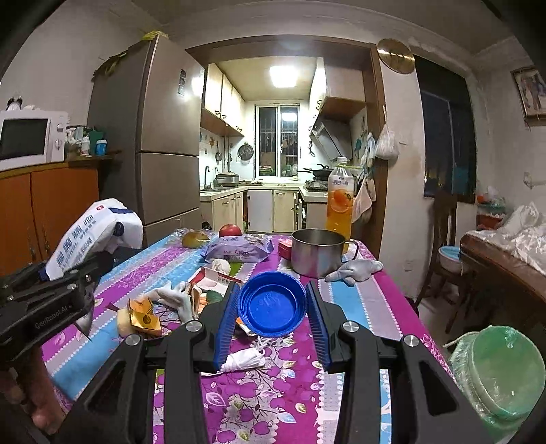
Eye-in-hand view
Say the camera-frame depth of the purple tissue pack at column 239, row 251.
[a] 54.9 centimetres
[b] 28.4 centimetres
a
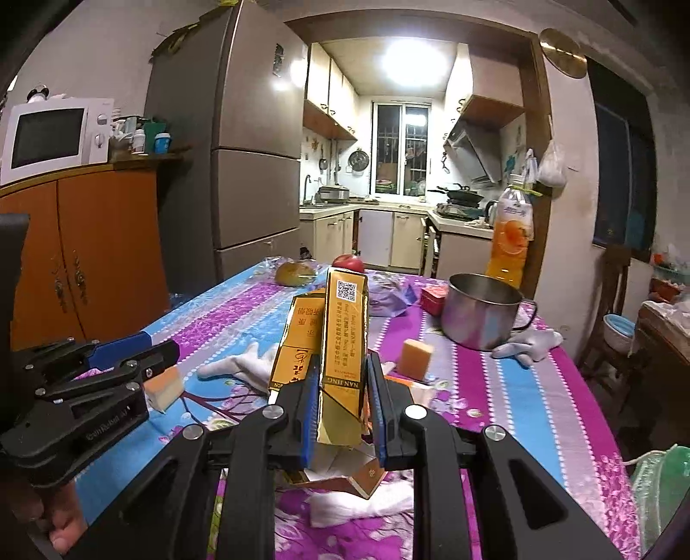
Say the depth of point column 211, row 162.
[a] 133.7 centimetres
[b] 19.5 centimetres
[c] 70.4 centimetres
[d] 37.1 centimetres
c
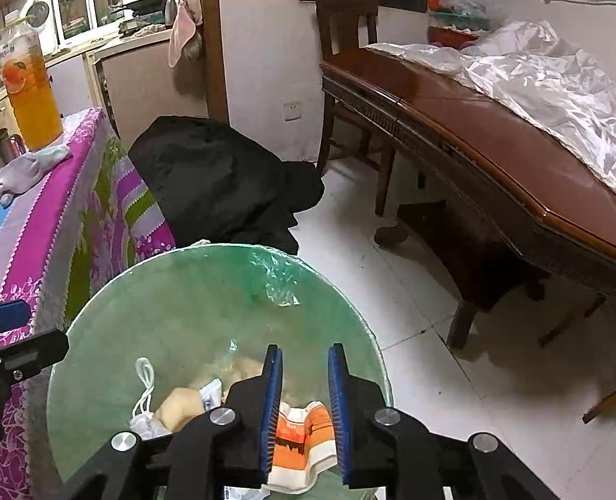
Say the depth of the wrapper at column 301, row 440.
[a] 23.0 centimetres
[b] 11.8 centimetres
a
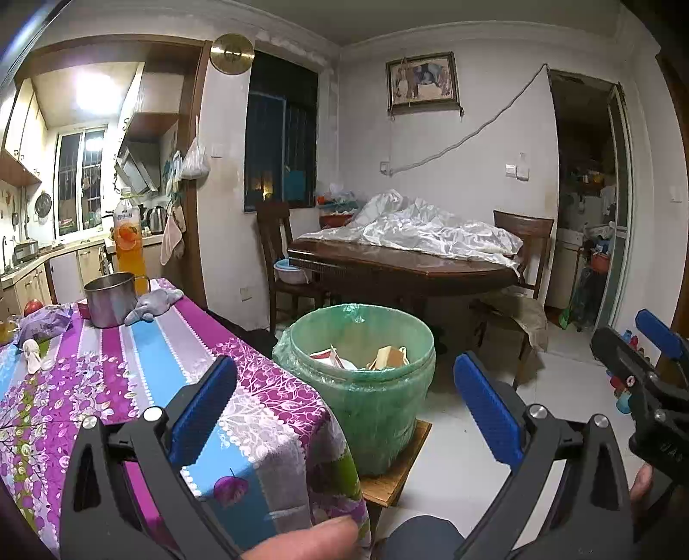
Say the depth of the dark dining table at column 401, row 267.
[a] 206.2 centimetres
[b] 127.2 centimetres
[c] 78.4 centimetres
c
